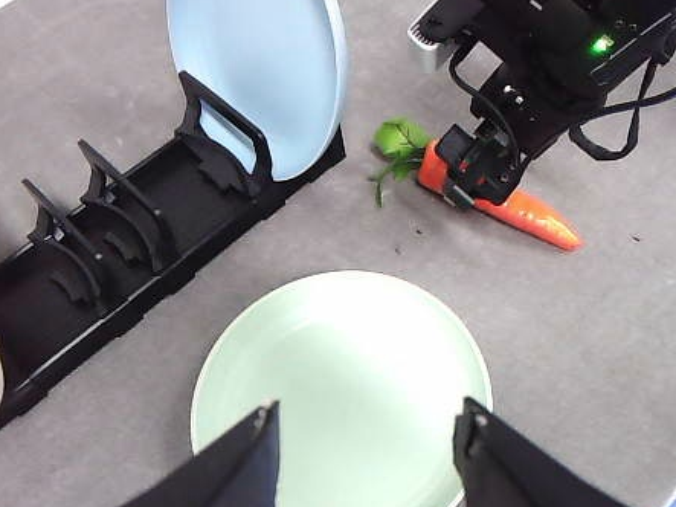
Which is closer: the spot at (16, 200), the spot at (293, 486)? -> The spot at (293, 486).
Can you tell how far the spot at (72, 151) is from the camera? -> 63.8 centimetres.
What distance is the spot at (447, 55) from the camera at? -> 43.1 centimetres.
